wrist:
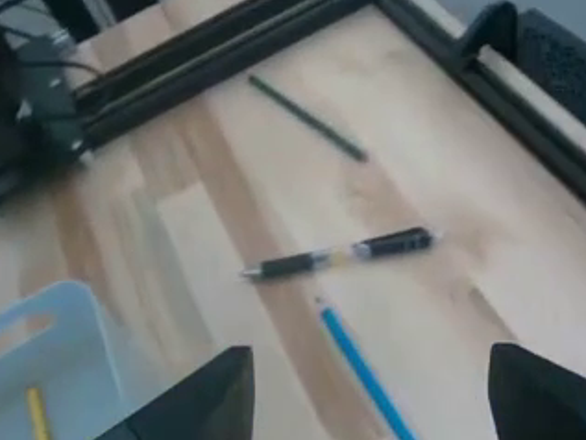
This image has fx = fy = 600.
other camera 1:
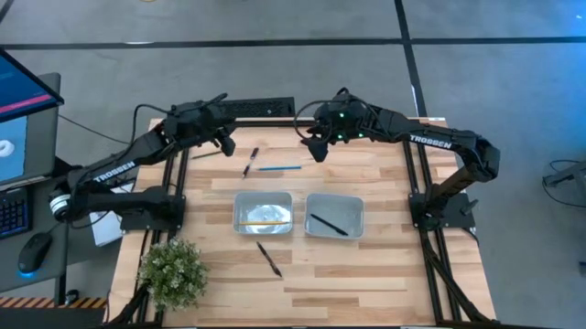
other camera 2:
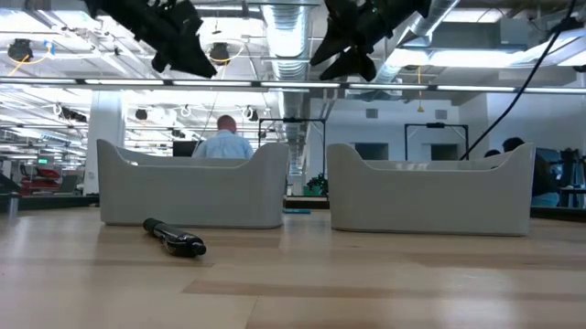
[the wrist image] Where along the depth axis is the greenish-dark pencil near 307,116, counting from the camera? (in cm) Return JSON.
{"value_cm": 52}

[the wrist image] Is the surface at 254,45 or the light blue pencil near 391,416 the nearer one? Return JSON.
{"value": "light blue pencil near 391,416"}

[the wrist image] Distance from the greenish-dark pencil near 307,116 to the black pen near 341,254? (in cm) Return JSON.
{"value_cm": 14}

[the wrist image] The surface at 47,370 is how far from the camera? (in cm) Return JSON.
{"value_cm": 42}

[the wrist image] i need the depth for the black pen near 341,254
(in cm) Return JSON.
{"value_cm": 43}

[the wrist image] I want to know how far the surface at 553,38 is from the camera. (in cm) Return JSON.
{"value_cm": 89}

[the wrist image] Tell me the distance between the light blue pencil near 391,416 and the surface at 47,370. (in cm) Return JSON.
{"value_cm": 24}

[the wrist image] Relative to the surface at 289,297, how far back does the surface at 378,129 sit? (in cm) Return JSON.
{"value_cm": 7}

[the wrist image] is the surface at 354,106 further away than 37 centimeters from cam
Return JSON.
{"value": true}

